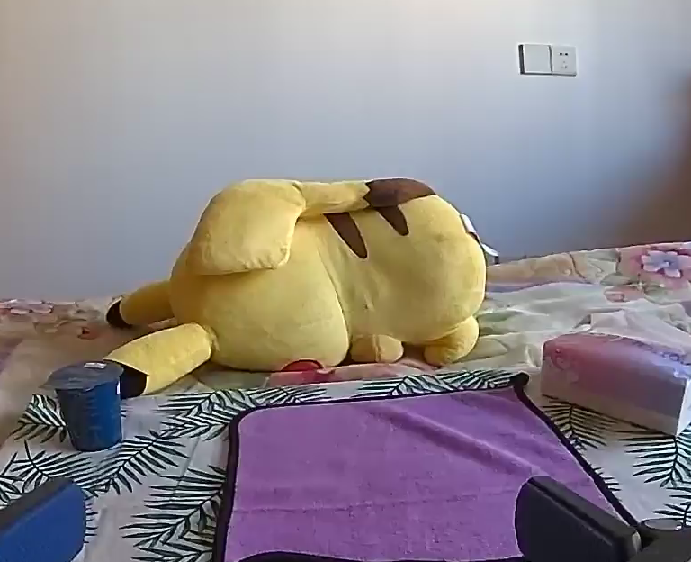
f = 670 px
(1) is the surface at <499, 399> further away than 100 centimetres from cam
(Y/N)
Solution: N.
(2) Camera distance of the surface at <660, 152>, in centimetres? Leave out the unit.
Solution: 179.8
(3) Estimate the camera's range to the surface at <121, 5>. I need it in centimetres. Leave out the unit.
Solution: 159.0
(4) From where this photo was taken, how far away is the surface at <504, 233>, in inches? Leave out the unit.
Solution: 72.1
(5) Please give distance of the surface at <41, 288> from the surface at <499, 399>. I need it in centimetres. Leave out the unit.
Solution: 152.8
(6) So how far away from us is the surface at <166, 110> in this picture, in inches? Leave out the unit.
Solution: 65.9
